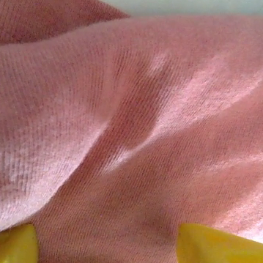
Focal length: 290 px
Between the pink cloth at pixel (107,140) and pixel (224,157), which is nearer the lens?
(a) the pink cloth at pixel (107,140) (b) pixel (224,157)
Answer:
(a) the pink cloth at pixel (107,140)
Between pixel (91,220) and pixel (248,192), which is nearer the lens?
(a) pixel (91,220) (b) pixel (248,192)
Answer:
(a) pixel (91,220)
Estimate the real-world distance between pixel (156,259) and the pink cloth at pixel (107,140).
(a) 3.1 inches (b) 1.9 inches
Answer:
(b) 1.9 inches
